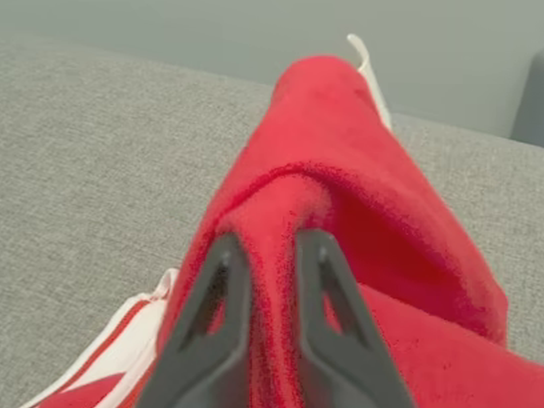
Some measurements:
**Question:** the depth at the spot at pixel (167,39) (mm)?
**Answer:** 780 mm.

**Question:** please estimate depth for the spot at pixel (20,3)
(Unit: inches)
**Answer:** 33 in.

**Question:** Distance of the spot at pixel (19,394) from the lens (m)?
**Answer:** 0.22 m.

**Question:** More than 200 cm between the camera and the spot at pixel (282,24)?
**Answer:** No.

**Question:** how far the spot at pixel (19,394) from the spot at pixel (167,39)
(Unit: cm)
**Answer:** 62 cm.

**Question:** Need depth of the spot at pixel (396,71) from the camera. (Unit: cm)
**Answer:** 69 cm.

